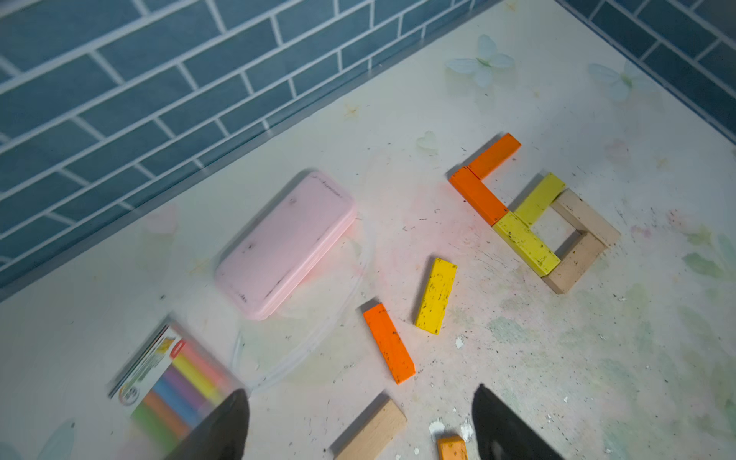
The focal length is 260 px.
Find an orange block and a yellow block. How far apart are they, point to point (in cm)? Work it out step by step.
Orange block: pixel (384, 332), depth ~ 31.9 cm
Yellow block: pixel (430, 317), depth ~ 32.3 cm
Gap across the image ~ 6.0 cm
Depth gap = 32.3 - 31.9 = 0.4 cm
Distance = sqrt(gap across the image**2 + depth gap**2) = sqrt(6.0**2 + 0.4**2) = 6.0 cm
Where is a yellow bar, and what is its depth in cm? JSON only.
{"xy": [550, 187], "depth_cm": 36.9}
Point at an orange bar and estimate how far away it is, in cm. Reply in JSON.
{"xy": [507, 146], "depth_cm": 38.7}
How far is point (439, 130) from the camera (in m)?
0.413
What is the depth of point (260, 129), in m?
0.413
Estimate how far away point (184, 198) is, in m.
0.387
